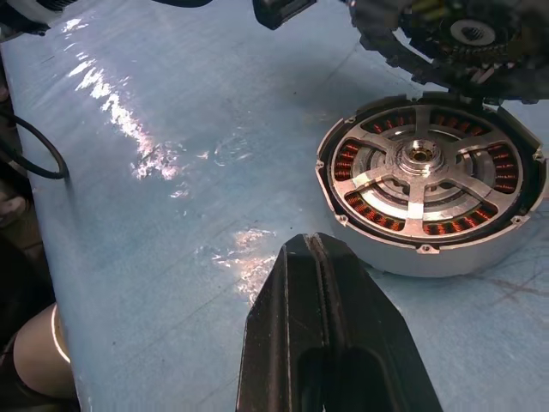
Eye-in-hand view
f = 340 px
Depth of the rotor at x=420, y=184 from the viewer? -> 151 mm
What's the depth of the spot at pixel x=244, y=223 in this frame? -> 198 mm
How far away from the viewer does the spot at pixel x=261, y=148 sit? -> 233 mm
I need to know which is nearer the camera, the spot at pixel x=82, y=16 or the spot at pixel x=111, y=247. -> The spot at pixel x=111, y=247
